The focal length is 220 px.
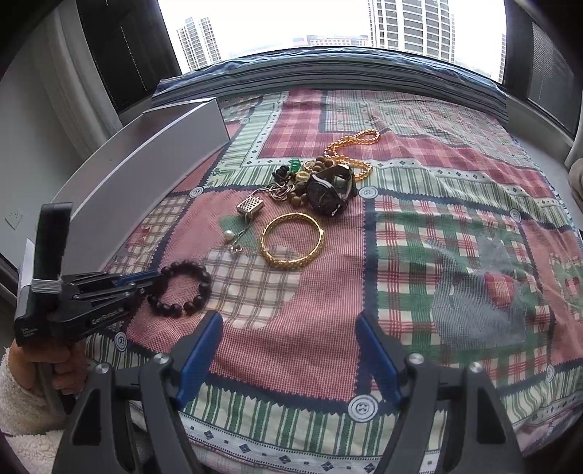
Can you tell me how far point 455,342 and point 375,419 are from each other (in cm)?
9.6

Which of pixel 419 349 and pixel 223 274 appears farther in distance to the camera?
pixel 223 274

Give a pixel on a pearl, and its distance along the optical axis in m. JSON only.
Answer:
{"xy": [228, 236], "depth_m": 0.245}

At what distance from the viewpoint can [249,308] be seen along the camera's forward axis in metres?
0.199

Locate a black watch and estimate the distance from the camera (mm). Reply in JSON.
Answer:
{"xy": [324, 197], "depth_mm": 232}

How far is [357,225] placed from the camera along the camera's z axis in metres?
0.231

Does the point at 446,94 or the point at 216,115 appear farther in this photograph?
the point at 446,94

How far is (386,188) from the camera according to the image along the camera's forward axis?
0.836 feet

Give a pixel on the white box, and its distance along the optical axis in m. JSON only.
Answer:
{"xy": [145, 156], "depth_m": 0.261}

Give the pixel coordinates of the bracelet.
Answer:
(193, 272)

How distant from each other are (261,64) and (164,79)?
42.1 centimetres

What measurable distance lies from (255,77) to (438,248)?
638 millimetres

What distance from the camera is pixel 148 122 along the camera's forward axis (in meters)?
0.448

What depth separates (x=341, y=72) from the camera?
1.454 ft

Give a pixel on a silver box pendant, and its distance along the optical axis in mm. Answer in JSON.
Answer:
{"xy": [249, 205], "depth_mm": 258}

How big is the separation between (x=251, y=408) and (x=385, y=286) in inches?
6.14

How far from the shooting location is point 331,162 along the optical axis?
0.911ft

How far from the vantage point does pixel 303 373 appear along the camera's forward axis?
0.159 meters

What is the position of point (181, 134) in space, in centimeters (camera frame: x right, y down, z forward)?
(-17.2, -19.0, 29.6)

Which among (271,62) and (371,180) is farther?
(271,62)

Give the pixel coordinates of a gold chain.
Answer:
(349, 140)

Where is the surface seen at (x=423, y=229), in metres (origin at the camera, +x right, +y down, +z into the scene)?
(0.150, -0.025, 0.214)

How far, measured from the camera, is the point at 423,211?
0.745 feet
